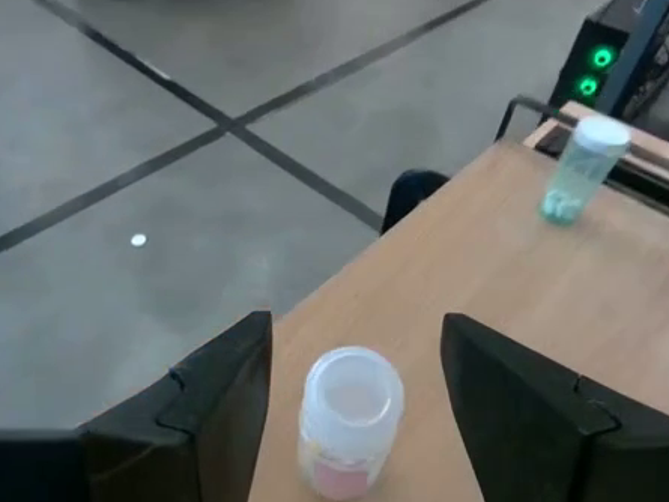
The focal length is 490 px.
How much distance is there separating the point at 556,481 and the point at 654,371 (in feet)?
0.696

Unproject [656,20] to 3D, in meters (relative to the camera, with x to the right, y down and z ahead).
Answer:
(0.860, -0.617, 1.311)

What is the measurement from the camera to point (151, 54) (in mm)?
2470

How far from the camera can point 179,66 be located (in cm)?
240.4

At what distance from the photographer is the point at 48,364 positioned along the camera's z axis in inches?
51.45

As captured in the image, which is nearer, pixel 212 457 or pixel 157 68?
pixel 212 457

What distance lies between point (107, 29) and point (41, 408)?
7.260 ft

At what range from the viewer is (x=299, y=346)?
0.235 m

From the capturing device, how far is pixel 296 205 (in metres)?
1.772

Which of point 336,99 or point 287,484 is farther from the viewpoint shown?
point 336,99

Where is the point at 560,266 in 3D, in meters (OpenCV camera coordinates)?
(0.128, 0.009, 0.279)

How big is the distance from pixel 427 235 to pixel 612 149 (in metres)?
0.107

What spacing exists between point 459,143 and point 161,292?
1.348m

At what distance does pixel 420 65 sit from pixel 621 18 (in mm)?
1004

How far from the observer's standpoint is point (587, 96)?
185.4 centimetres

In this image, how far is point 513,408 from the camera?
3.05 inches

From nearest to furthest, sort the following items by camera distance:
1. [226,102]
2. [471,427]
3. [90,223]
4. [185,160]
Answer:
[471,427]
[90,223]
[185,160]
[226,102]

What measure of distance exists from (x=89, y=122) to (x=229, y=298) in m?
1.165

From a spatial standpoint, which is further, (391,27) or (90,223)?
(391,27)

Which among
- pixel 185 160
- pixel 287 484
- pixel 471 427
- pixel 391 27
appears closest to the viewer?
pixel 471 427

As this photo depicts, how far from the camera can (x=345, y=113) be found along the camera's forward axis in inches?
86.39

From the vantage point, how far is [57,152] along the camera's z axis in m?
1.914

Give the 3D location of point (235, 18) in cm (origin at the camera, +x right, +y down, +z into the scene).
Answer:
(-57.6, -134.7, 279.9)
